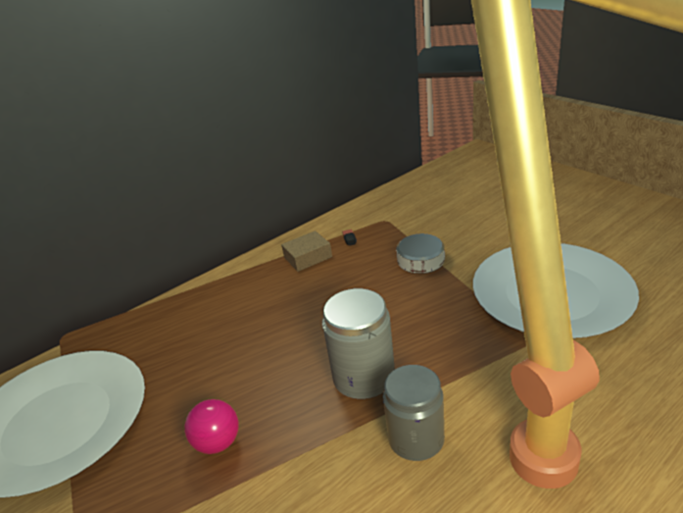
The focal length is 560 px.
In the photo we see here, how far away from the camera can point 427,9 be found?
8.781 ft

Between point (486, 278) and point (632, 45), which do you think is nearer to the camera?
point (486, 278)

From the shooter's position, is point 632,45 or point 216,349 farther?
point 632,45

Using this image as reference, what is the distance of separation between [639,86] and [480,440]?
1453 millimetres

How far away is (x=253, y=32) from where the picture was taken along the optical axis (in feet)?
3.903

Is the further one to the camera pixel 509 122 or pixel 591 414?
pixel 591 414

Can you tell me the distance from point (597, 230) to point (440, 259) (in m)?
0.308

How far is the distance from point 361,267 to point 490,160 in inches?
19.64

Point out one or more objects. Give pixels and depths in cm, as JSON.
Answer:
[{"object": "ball", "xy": [212, 426], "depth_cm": 68.5}, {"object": "jar", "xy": [414, 412], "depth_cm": 62.4}, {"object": "plate", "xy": [49, 424], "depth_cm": 79.5}, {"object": "can", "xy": [420, 253], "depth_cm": 97.6}]

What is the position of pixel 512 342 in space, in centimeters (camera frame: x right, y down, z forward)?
(25.2, 12.6, 81.8)

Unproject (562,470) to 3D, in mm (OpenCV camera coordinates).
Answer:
(241, 232, 604)

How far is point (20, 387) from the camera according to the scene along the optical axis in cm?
85.2

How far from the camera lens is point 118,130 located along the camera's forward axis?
1093mm

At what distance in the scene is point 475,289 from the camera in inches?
35.48

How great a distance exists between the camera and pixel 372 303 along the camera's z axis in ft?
2.389

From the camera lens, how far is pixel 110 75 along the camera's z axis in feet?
3.435

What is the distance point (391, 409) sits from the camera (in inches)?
25.18

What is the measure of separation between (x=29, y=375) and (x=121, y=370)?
0.483 feet
